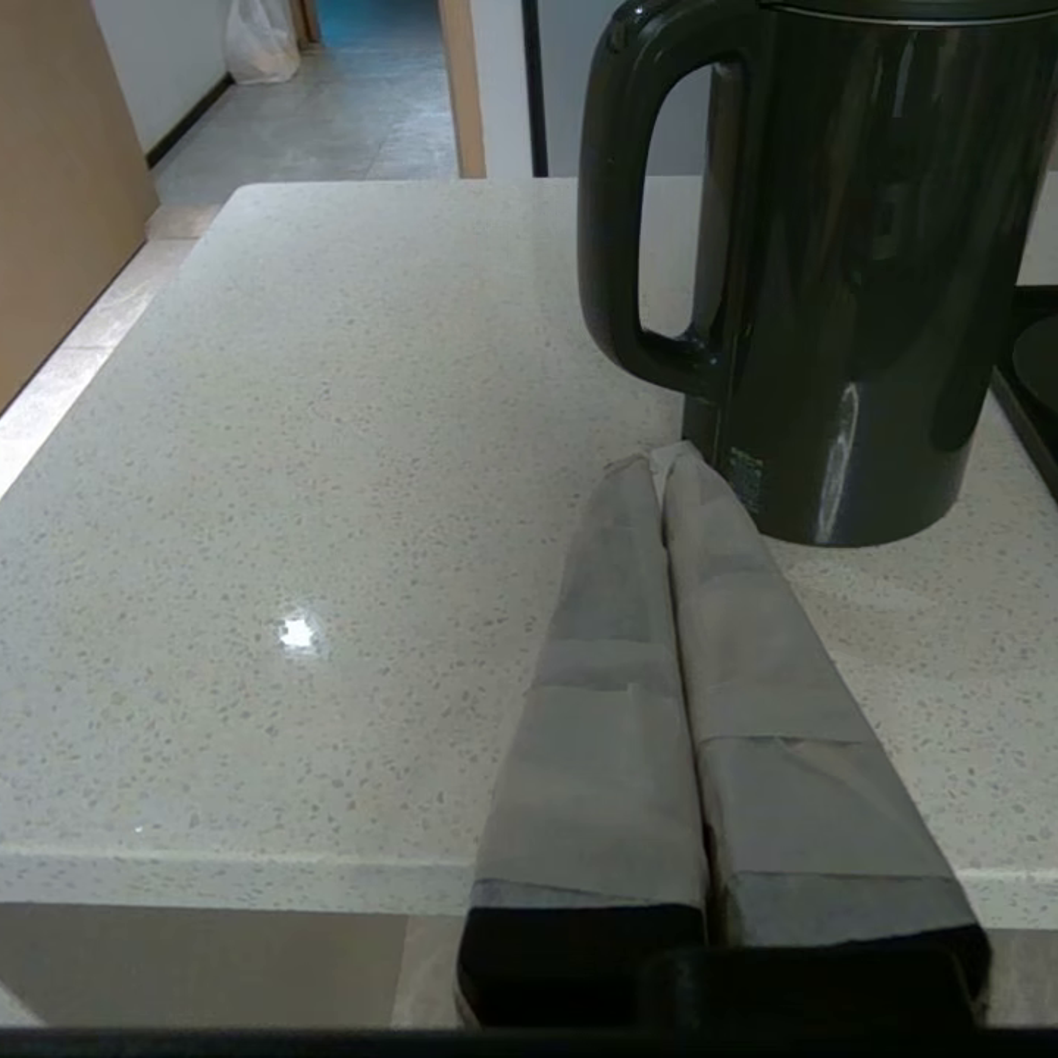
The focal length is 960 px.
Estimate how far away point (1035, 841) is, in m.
0.34
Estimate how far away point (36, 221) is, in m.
2.49
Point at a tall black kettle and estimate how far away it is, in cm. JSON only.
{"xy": [863, 265], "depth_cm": 36.2}
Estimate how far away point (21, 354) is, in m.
2.43
